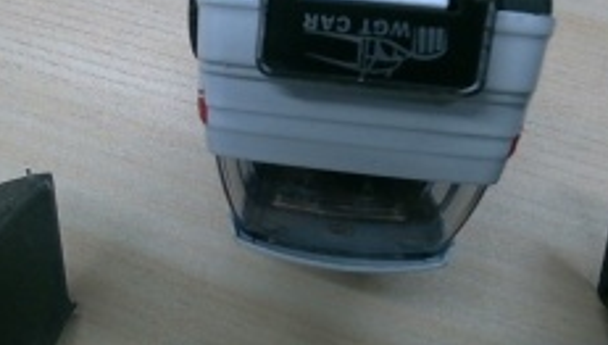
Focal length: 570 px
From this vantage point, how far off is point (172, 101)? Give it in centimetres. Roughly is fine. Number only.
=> 12
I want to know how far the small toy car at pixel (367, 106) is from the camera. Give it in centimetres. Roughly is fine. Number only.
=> 6
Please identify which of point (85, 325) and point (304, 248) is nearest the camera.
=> point (304, 248)
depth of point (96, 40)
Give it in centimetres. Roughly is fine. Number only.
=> 12
